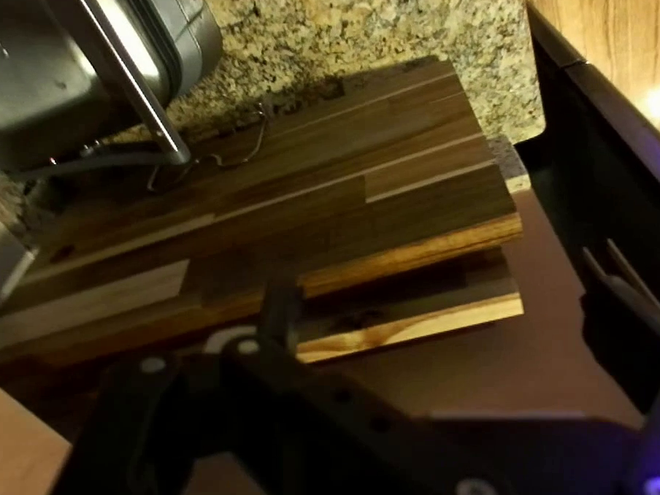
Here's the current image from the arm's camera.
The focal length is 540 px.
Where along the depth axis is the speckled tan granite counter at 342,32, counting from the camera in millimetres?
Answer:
roughly 613 mm
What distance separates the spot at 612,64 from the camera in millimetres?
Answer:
roughly 1513 mm
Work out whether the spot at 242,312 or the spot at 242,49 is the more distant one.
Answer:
the spot at 242,49
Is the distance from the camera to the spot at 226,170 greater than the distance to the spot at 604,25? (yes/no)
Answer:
no
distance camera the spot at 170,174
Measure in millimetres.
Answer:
roughly 641 mm
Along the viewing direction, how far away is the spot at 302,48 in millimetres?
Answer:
roughly 626 mm
